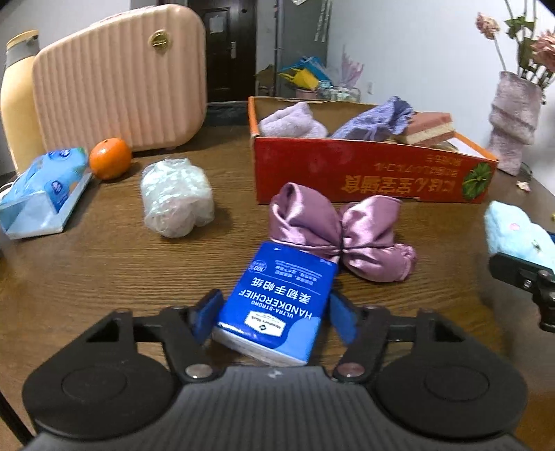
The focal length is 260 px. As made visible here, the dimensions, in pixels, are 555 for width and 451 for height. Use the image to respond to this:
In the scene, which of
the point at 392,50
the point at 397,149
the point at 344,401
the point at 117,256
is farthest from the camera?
the point at 392,50

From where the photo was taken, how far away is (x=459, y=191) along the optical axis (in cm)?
27.2

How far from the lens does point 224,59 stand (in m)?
3.68

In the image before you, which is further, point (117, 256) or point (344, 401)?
point (117, 256)

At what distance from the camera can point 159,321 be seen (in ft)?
0.29

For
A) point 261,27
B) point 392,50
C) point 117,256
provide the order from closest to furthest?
point 117,256 → point 392,50 → point 261,27

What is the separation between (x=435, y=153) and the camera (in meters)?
0.23

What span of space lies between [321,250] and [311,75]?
254.2cm

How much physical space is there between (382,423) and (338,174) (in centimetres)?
22.7

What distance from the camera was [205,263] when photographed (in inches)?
7.70

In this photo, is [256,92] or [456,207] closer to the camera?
[456,207]

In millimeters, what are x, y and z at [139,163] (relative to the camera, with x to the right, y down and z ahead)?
(-207, -103, 345)

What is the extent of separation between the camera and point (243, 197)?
0.27 metres

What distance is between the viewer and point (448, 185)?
10.38 inches

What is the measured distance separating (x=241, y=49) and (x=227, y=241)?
15.202 feet

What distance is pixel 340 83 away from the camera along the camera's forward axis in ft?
6.86

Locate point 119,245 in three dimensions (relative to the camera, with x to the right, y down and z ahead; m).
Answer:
(-0.143, 0.012, 0.207)

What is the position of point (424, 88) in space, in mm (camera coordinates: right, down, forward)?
(726, -704, 980)

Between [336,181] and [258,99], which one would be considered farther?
[258,99]

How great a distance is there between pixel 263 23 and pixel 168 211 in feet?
15.39

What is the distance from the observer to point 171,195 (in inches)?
7.37

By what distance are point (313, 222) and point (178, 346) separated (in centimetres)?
11.6

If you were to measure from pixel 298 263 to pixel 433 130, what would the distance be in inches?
9.71
